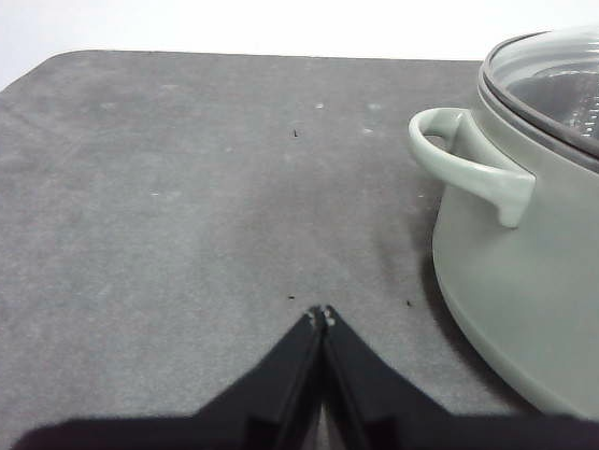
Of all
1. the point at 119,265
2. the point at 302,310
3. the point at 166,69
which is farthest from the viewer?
the point at 166,69

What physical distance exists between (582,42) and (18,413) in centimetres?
37.7

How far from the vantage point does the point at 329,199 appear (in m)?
0.400

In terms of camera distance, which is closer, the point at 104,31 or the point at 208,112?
the point at 208,112

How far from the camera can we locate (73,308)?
0.295 meters

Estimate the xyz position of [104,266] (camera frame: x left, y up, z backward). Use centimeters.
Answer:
(12.7, -2.7, -32.6)

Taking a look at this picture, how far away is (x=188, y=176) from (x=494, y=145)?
11.06 inches

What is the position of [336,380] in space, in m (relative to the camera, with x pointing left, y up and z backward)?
(-0.007, -0.031, -0.097)

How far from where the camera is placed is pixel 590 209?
172mm

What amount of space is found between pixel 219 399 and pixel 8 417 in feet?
0.672

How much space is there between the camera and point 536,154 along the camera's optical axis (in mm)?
189

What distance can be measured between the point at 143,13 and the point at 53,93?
0.196 metres

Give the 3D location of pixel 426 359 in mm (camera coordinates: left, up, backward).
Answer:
(-70, -74, -267)

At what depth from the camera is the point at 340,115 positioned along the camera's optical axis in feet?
1.792

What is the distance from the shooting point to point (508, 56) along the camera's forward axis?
0.908ft

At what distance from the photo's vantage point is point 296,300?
0.992 ft

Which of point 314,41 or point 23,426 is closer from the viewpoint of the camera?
point 23,426

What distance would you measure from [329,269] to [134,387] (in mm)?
138

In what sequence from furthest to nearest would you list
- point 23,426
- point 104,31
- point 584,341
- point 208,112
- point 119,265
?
point 104,31 → point 208,112 → point 119,265 → point 23,426 → point 584,341

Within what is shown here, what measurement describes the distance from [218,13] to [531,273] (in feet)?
2.055

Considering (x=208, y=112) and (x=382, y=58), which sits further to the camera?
(x=382, y=58)

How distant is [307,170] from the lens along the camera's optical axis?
1.443ft

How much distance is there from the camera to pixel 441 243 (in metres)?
0.272
